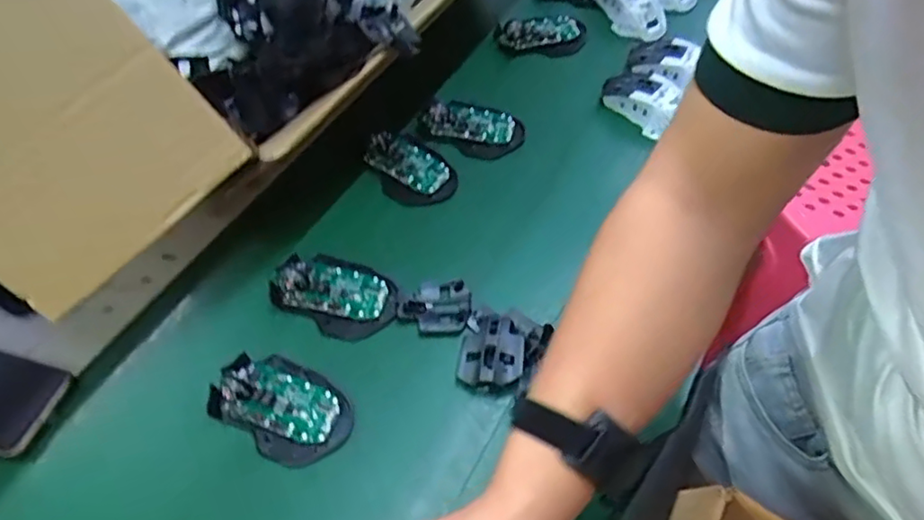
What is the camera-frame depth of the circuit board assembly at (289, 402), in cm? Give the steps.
Edge pixels: (225, 365), (336, 450)
Actual size parallel to the image plane ~ 11.3 cm
Apparent size = sqrt((336 - 225)**2 + (450 - 365)**2) = 140 px
Focal length ~ 610 px
Distance = focal length * actual size / apparent size = 610 * 11.3 / 140 = 49.2 cm
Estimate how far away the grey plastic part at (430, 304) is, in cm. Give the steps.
Edge pixels: (397, 308), (472, 308)
Actual size parallel to the image plane ~ 6.8 cm
Apparent size = 472 - 397 = 75 px
Distance = focal length * actual size / apparent size = 610 * 6.8 / 75 = 55.3 cm
